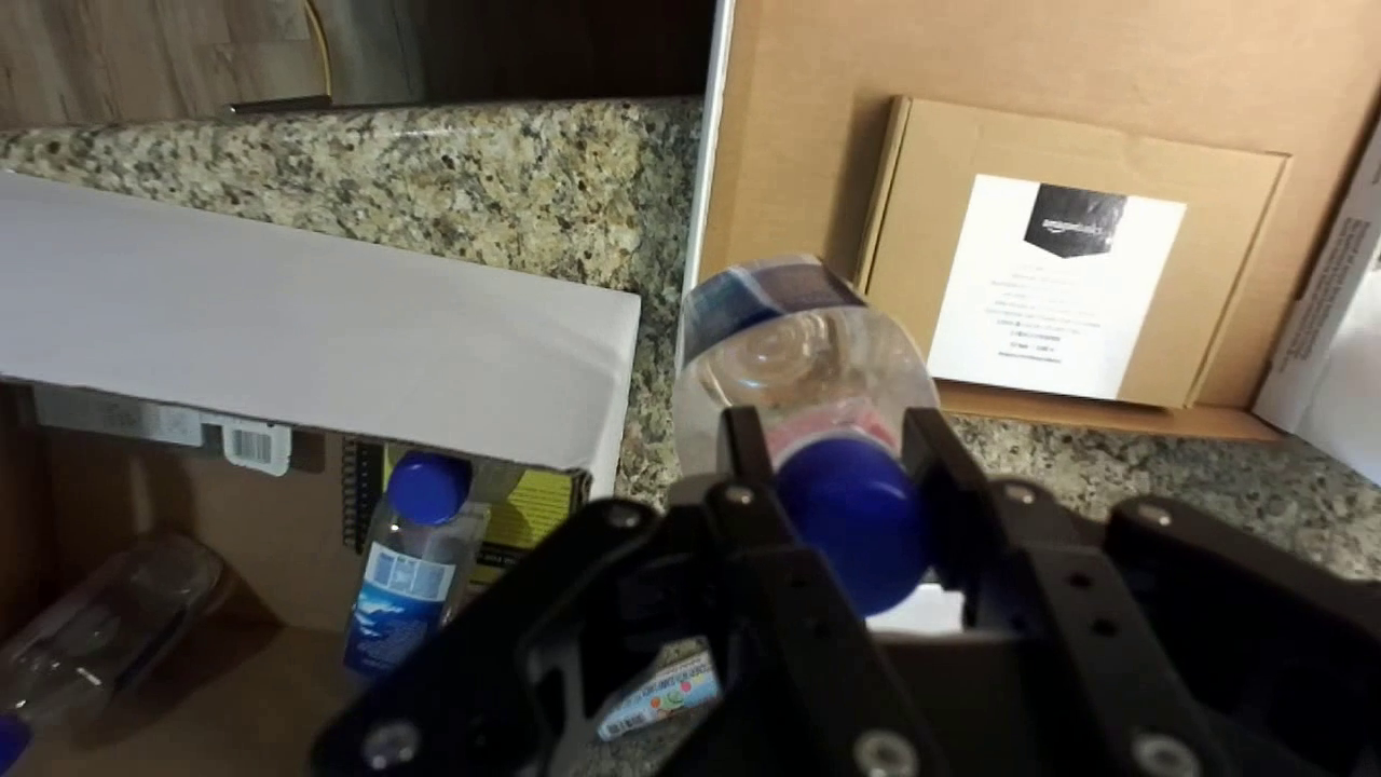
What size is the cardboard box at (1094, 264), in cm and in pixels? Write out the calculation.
Actual size ≈ 23.1 cm
Edges: (867, 228), (1237, 287)
Size in pixels = √((1237 − 867)² + (287 − 228)²) = 375 px
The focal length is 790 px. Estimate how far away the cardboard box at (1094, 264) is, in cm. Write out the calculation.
Depth = focal length × actual size ÷ size in pixels = 790 × 23.1 ÷ 375 = 48.7 cm
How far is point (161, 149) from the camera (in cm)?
47.6
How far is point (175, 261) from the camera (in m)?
0.39
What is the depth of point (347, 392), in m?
0.29
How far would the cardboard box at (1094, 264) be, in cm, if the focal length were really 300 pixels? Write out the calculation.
Depth = focal length × actual size ÷ size in pixels = 300 × 23.1 ÷ 375 = 18.5 cm
